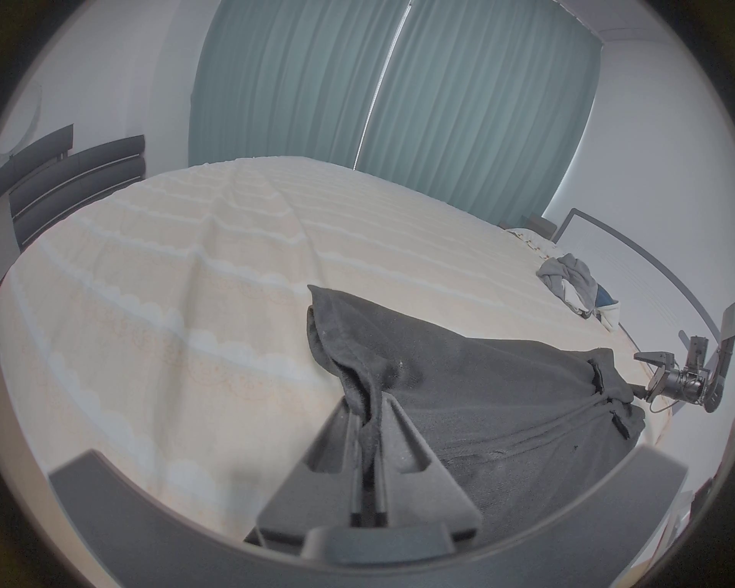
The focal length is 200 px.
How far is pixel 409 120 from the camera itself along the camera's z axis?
1.105 m

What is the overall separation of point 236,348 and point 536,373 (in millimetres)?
277

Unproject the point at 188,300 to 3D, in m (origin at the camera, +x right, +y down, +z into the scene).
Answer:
(-0.136, 0.005, 0.120)

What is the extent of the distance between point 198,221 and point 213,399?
23.2 centimetres

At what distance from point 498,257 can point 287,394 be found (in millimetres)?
614

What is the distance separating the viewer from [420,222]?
484 mm

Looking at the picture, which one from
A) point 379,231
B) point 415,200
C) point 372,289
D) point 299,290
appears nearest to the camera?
point 299,290

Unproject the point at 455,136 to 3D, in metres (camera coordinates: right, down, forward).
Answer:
(0.646, -1.156, 1.136)

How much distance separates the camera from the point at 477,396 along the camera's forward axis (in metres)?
0.131

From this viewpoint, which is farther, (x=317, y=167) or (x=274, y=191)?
(x=317, y=167)

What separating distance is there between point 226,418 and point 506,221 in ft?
6.758

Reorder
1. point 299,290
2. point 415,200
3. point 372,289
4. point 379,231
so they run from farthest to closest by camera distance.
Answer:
point 415,200, point 379,231, point 372,289, point 299,290

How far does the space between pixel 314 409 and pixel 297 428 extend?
0.014 meters

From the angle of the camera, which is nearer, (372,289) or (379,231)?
(372,289)

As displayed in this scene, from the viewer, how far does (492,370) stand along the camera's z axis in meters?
0.152

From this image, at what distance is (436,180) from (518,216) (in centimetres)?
84.4

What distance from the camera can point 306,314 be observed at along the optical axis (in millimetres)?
152

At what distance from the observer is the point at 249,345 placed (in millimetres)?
118

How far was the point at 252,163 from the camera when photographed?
1.841 feet

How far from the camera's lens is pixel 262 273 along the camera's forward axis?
0.567 ft

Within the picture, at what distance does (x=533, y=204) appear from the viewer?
135.9 cm

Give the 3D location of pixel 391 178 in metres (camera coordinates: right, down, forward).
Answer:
(0.189, -0.884, 1.375)

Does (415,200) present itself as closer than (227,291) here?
No
